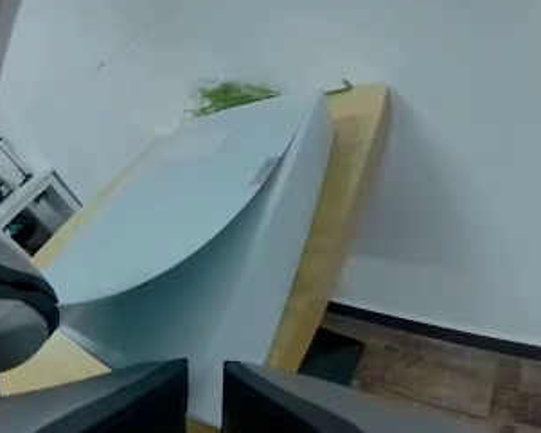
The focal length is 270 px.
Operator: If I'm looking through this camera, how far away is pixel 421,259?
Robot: Estimated at 58.7 cm.
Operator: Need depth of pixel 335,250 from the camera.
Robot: Roughly 20.8 cm.
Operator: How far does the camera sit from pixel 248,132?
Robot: It's 23.1 cm away.
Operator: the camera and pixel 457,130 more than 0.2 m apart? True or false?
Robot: true
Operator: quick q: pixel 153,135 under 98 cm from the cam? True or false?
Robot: true
